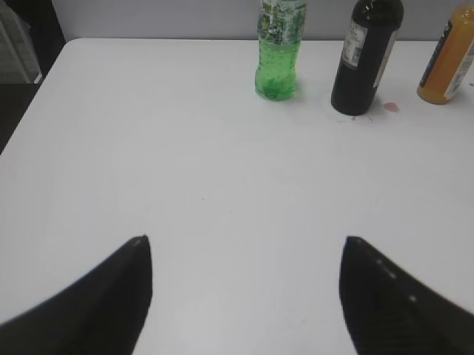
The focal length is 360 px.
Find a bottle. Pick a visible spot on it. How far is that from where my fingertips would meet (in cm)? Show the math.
Where the fingertips would meet: pixel (245, 264), depth ≈ 12.0 cm
Bottle: pixel (375, 21), depth ≈ 43.6 cm
Forward = object depth - fingertip depth = 43.6 - 12.0 = 31.6 cm
Right of the fingertips ≈ 16.0 cm
Down from the fingertips ≈ -20.5 cm
Distance = √(forward² + right² + down²) = √(31.6² + 16.0² + (-20.5)²) = 40.9 cm
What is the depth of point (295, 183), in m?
0.440
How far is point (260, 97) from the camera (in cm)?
55.9
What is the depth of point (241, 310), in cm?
33.5
